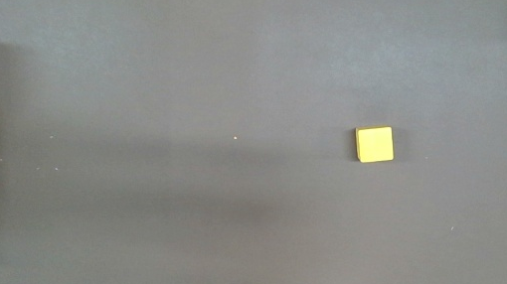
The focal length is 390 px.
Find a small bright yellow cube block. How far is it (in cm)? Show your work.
Position in the image: (374, 140)
Opposite edges: (357, 144), (393, 144)
Span in the image = 393 - 357 = 36 px
Actual span ≈ 5.3 cm
Depth = focal length · actual span / span in the image = 390 · 5.3 / 36 = 57.4 cm
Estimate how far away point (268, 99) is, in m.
0.614
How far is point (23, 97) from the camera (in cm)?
63.2
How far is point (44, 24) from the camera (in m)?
0.609
